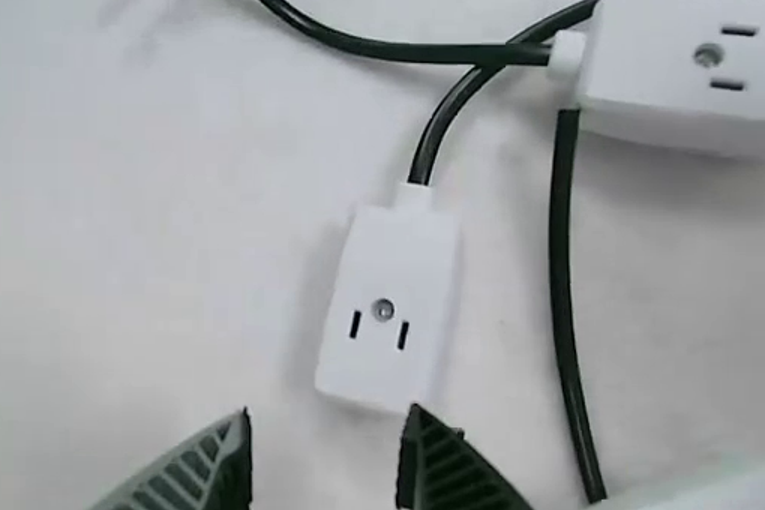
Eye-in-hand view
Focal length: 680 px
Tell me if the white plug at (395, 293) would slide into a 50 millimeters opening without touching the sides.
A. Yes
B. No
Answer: A
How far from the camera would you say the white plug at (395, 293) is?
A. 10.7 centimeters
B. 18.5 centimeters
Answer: B
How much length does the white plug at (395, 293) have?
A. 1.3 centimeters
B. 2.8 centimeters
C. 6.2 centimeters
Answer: C
